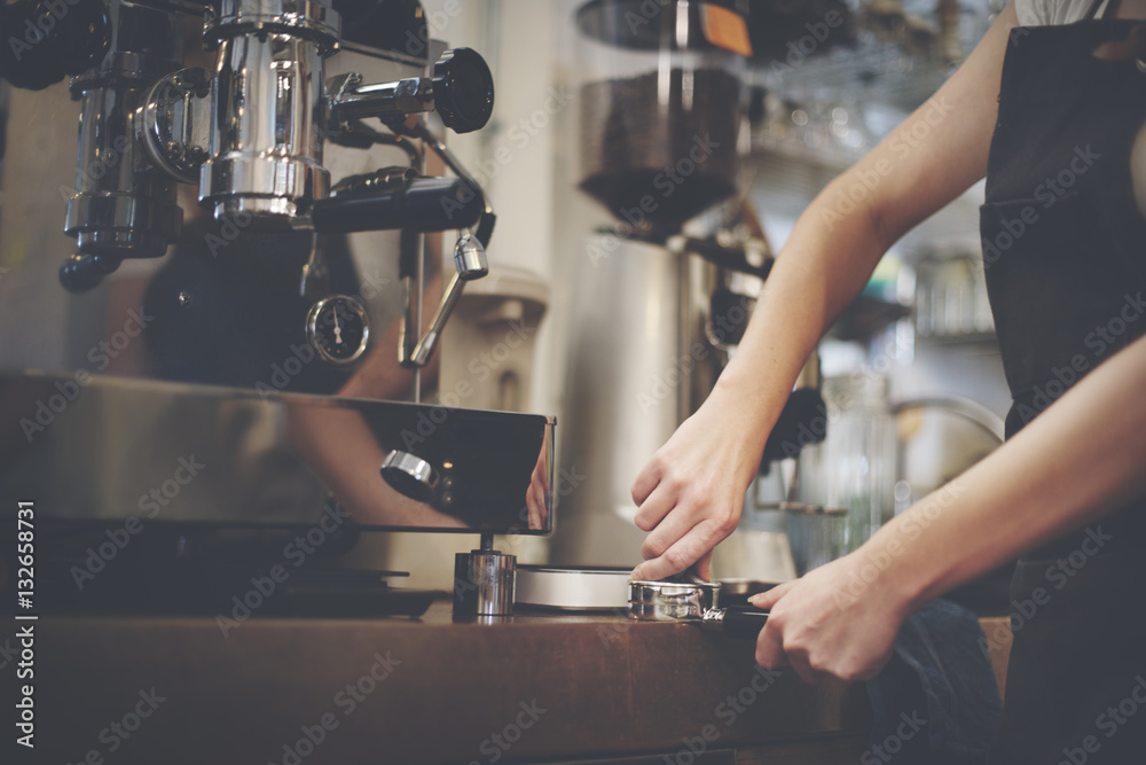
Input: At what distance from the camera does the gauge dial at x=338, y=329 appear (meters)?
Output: About 1.141 m.
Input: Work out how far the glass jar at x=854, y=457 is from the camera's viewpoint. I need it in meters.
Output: About 2.035 m.
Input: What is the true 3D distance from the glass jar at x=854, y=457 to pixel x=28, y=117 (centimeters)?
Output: About 128.3 cm.
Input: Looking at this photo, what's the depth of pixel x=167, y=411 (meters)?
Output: About 0.926 m.
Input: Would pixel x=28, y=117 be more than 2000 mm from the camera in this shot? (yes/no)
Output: No.
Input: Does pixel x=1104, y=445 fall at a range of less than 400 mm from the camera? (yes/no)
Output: No.
